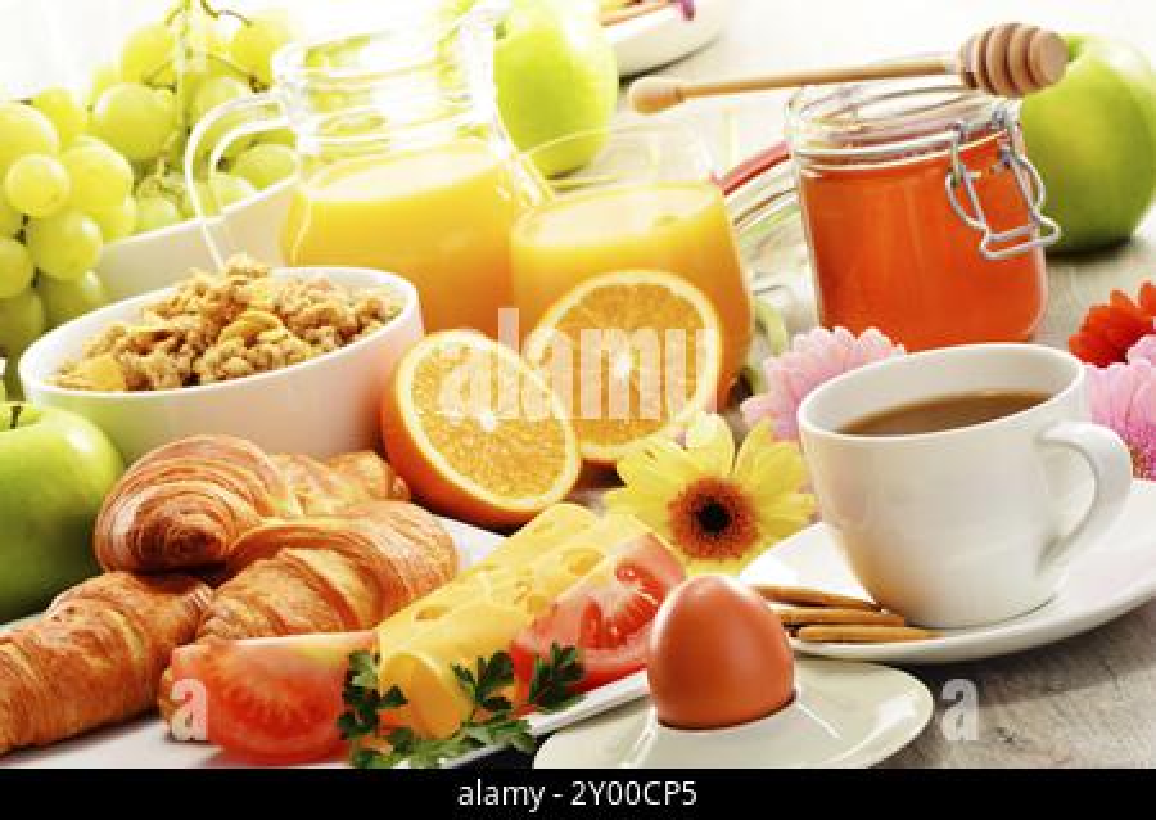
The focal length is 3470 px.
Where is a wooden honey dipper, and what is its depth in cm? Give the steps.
Location: (974, 65)
Endpoints: (630, 96), (1067, 55)
Apparent span = √((1067 − 630)² + (96 − 55)²) = 439 px
True span ≈ 15.3 cm
Distance = focal length × true span / apparent span = 3470 × 15.3 / 439 = 120.9 cm
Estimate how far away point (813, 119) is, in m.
1.302
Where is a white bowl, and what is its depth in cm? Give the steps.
Location: (247, 402)
Endpoints: (26, 392), (391, 371)
Apparent span = √((391 − 26)² + (392 − 371)²) = 366 px
True span ≈ 13.4 cm
Distance = focal length × true span / apparent span = 3470 × 13.4 / 366 = 127.0 cm
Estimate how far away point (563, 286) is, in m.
1.323
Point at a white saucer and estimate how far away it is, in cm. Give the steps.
Location: (777, 739)
Endpoints: (535, 759), (931, 708)
Apparent span = √((931 − 535)² + (759 − 708)²) = 399 px
True span ≈ 11.6 cm
Distance = focal length × true span / apparent span = 3470 × 11.6 / 399 = 100.9 cm
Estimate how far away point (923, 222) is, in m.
1.285
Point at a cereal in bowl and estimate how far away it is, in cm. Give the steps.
Location: (227, 330)
Endpoints: (57, 374), (396, 294)
Apparent span = √((396 − 57)² + (374 − 294)²) = 348 px
True span ≈ 12.9 cm
Distance = focal length × true span / apparent span = 3470 × 12.9 / 348 = 128.6 cm
